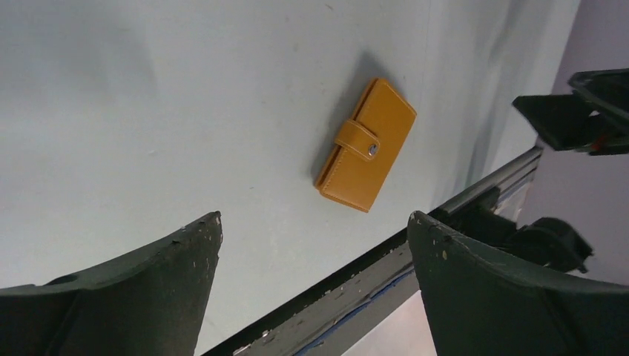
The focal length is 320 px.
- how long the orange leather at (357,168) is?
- 10.3cm.
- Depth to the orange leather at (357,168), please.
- 26.8cm.
